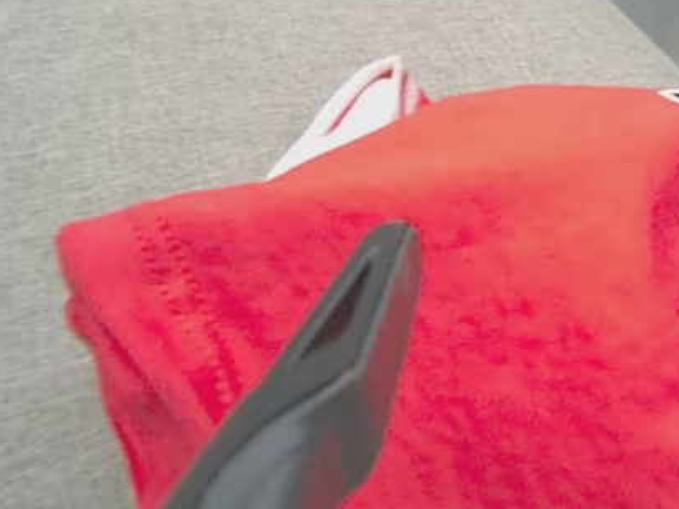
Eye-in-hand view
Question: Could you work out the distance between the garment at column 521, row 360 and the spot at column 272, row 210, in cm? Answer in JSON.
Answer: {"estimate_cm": 6.0}

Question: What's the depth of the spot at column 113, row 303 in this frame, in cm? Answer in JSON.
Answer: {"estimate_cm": 16.8}

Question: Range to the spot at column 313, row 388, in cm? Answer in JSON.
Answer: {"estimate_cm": 8.7}

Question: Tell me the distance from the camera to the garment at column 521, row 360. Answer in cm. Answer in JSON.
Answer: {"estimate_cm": 16.7}

